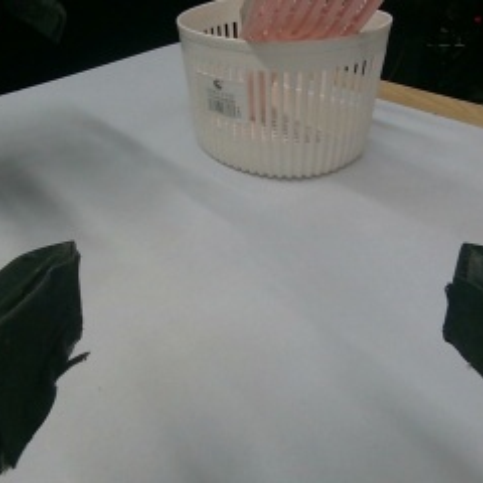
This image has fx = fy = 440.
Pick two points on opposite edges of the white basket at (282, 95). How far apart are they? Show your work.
Real size ≈ 13.4 cm
Edges: (188, 83), (373, 98)
Apparent size = √((373 − 188)² + (98 − 83)²) = 186 px
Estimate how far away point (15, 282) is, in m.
0.073
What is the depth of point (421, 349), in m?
0.207
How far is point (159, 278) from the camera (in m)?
0.258
